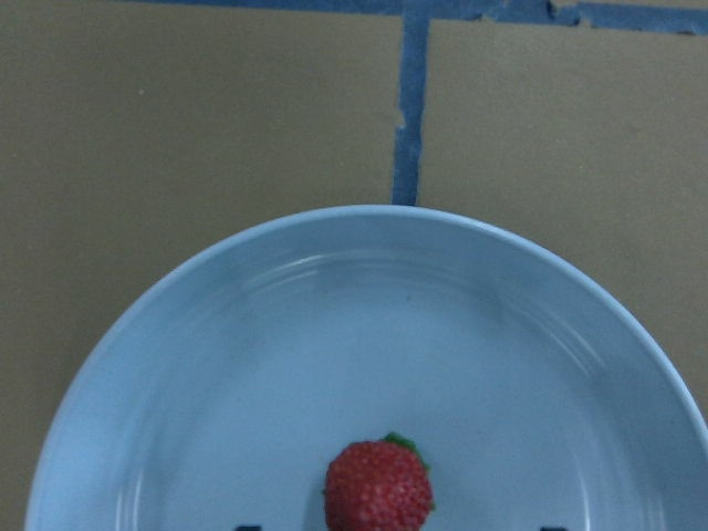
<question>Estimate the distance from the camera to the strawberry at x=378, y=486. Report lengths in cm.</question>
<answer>15.4</answer>
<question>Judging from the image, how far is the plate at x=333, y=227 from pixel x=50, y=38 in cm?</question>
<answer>13.1</answer>
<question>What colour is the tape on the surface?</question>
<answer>The tape is blue.</answer>
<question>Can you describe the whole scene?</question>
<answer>A pale, bluish-looking round plate with a single red strawberry on it sits on a brown surface. Strips of blue tape run along the surface behind the plate, and two small dark tips poke in at the bottom edge of the picture.</answer>
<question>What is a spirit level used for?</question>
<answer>It is used to check whether a surface is perfectly horizontal or vertical.</answer>
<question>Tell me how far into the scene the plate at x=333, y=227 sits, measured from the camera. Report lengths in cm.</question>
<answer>15.5</answer>
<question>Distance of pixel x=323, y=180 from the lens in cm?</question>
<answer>17.9</answer>
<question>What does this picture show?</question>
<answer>It shows a strawberry on a pale round plate, seen from above.</answer>
